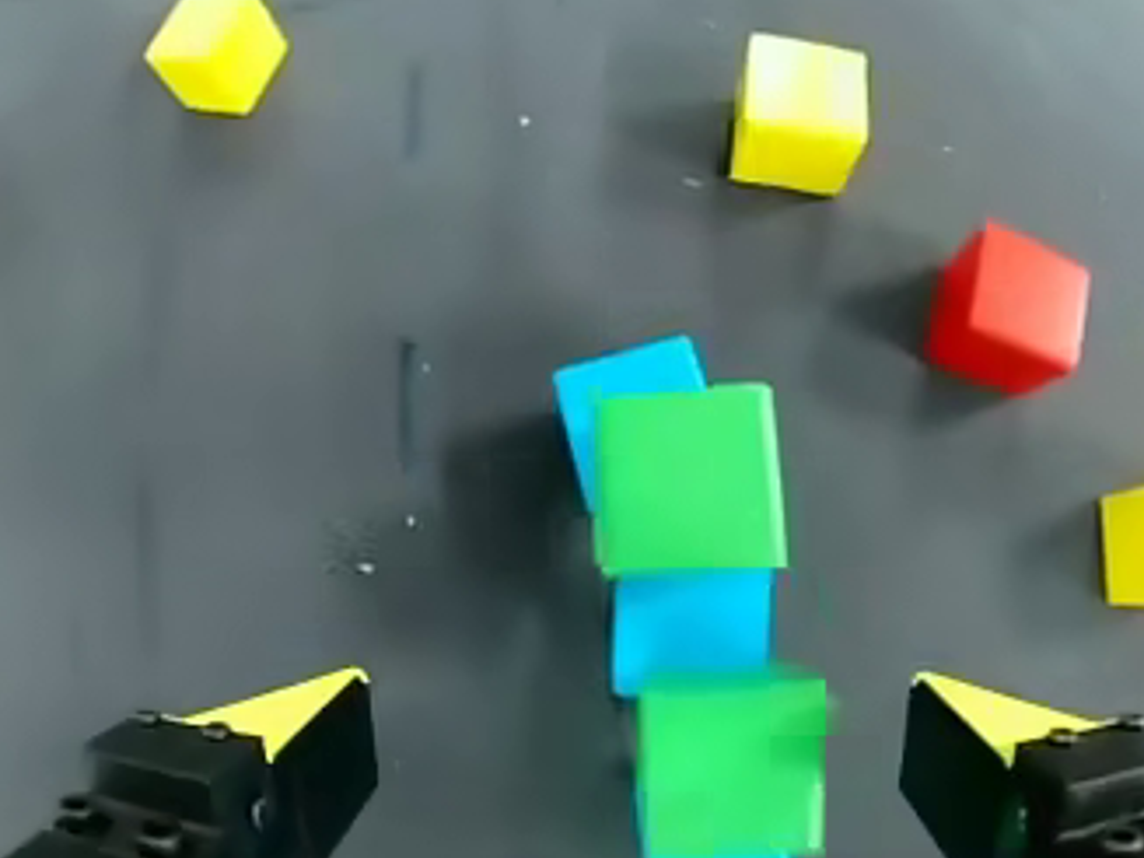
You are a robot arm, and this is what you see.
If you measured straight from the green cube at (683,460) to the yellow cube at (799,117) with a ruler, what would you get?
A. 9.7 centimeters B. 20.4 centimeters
A
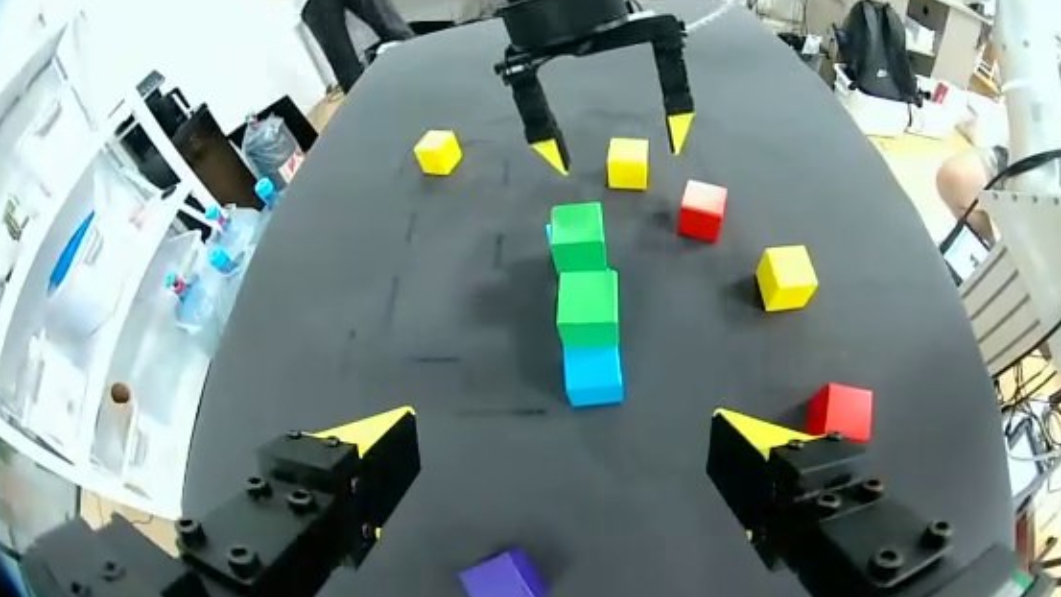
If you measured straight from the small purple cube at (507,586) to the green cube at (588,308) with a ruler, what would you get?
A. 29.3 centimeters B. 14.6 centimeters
B
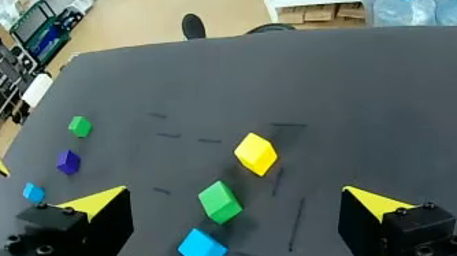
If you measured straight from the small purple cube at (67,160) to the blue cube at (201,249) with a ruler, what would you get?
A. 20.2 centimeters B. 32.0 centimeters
B
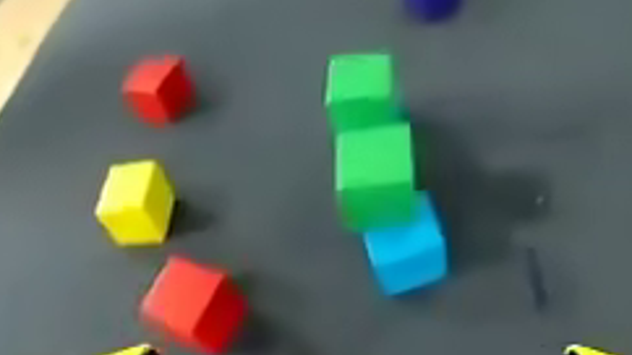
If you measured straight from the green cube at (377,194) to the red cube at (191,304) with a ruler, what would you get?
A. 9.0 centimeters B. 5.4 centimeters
A
